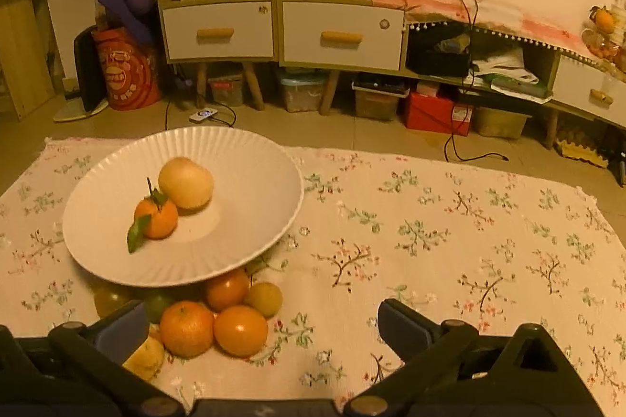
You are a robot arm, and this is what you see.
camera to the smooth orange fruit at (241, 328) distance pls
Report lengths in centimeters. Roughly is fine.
22cm

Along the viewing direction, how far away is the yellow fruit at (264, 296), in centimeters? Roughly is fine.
24cm

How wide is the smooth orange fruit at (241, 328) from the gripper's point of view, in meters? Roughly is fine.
0.03m

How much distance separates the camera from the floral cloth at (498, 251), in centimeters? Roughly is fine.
28cm

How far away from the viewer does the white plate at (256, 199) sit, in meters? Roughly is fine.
0.32m

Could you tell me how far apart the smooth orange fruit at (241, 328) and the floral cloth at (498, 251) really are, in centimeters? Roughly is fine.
24cm

